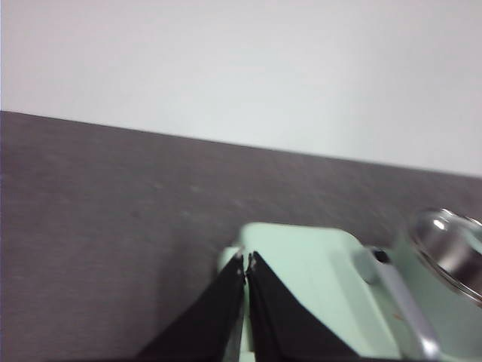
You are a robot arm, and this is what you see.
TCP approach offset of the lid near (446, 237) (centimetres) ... 29.3
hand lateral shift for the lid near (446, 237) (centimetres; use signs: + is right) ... 26.1
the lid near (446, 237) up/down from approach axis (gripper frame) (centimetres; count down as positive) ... 15.7
